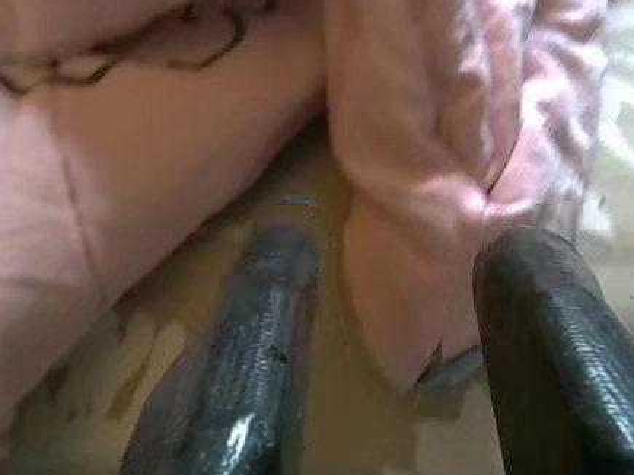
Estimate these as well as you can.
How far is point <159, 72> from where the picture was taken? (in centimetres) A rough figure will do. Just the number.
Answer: 16
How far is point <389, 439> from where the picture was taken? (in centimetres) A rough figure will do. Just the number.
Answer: 17
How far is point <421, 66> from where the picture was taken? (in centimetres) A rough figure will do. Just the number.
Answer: 13
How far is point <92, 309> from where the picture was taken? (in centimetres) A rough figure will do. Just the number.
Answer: 15
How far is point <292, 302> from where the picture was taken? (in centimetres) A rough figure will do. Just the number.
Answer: 7
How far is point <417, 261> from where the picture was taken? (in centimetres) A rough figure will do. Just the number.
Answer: 14
